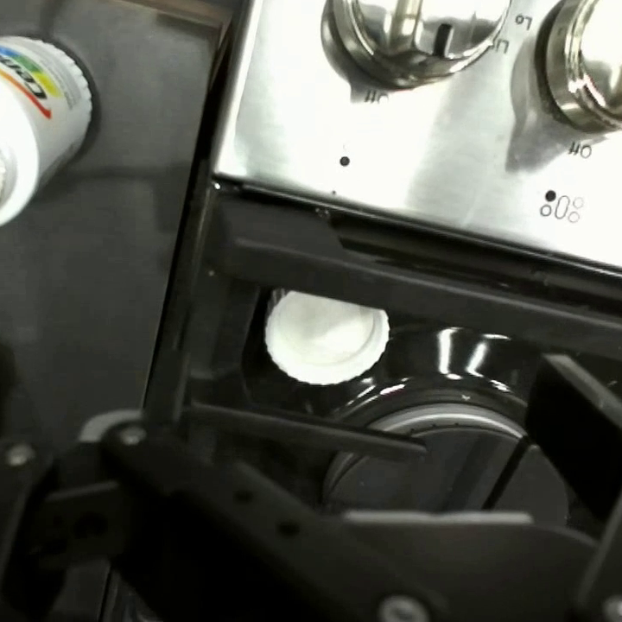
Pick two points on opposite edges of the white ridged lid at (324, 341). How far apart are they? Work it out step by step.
Actual span ~ 4.8 cm
Edges: (265, 329), (381, 354)
Apparent span = sqrt((381 - 265)**2 + (354 - 329)**2) = 119 px
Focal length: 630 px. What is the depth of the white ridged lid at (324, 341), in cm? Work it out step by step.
Depth = focal length * actual span / apparent span = 630 * 4.8 / 119 = 25.4 cm
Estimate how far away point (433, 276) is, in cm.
19.8
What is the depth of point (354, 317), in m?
0.25
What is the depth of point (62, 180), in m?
0.29
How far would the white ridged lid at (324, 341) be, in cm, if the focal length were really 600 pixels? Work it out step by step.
Depth = focal length * actual span / apparent span = 600 * 4.8 / 119 = 24.2 cm
